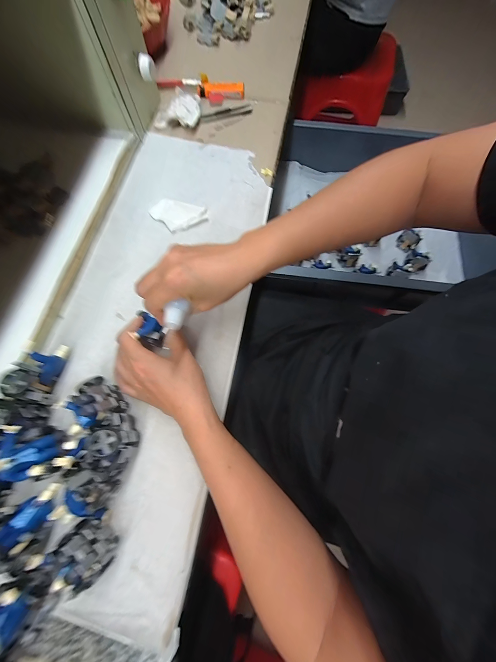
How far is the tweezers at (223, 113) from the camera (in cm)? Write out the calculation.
Opposite edges: (200, 117), (252, 108)
Physical span across the view ~ 8.9 cm
Apparent span = sqrt((252 - 200)**2 + (117 - 108)**2) = 53 px
Focal length ~ 250 px
Depth = focal length * physical span / apparent span = 250 * 8.9 / 53 = 42.0 cm
